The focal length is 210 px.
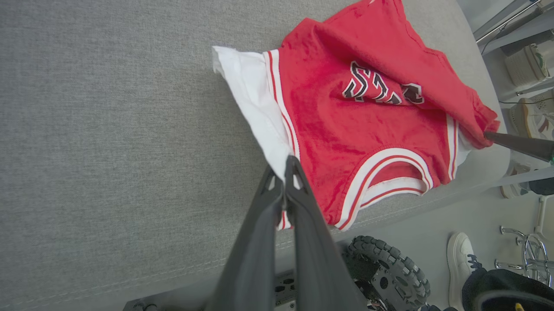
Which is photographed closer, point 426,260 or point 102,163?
point 102,163

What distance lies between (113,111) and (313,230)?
0.543 feet

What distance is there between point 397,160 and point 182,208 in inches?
9.46

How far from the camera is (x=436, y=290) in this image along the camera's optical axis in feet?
2.405

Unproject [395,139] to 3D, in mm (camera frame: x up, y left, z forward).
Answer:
(11, -152, 265)

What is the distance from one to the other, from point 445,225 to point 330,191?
0.902 m

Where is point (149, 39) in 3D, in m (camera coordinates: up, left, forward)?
(0.088, 0.102, 0.168)

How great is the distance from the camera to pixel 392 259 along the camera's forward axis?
1.526 ft

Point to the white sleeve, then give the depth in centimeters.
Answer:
(251, 90), 14.2 centimeters

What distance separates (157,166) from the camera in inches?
6.34

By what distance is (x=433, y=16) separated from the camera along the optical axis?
39.0cm

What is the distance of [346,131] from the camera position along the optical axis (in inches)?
8.98

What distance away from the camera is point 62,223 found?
13.5 centimetres

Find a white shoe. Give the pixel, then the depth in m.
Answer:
(458, 258), 0.767 m

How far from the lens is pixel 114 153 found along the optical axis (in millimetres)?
150

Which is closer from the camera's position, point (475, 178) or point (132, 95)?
point (132, 95)

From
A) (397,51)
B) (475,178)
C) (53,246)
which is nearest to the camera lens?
(53,246)

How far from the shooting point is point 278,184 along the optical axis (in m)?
0.086
